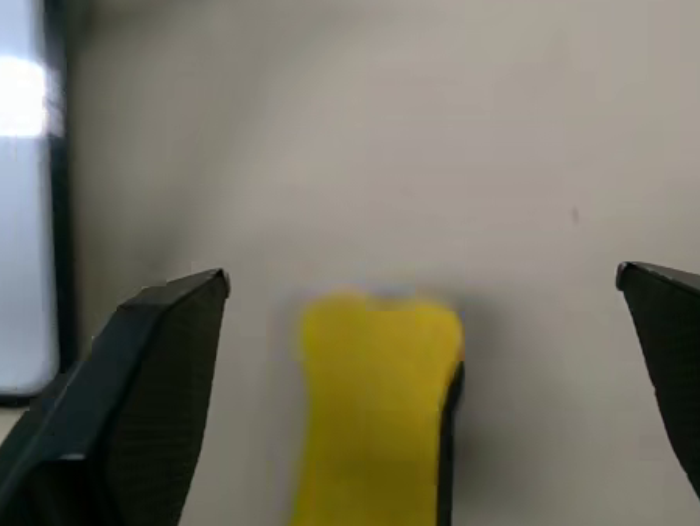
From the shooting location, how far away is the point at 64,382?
0.222 feet

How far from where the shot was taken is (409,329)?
137 millimetres

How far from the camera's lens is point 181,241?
15.3 cm

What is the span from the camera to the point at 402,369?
135 mm

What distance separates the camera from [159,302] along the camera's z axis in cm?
7.9

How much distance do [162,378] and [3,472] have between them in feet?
0.06

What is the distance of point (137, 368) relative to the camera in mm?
67

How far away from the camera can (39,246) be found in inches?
5.25

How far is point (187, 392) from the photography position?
0.269ft

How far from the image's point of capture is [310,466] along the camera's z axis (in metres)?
0.13

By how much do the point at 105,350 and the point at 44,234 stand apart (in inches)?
2.95

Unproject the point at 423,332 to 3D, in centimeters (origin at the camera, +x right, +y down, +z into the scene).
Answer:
(1.6, 1.5, 13.6)

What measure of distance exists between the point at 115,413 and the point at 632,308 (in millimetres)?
81

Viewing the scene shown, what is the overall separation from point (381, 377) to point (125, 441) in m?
0.08

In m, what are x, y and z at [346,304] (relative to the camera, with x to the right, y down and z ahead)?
(-0.001, 0.009, 0.140)

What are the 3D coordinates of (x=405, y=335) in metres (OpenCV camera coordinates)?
(0.012, 0.016, 0.137)
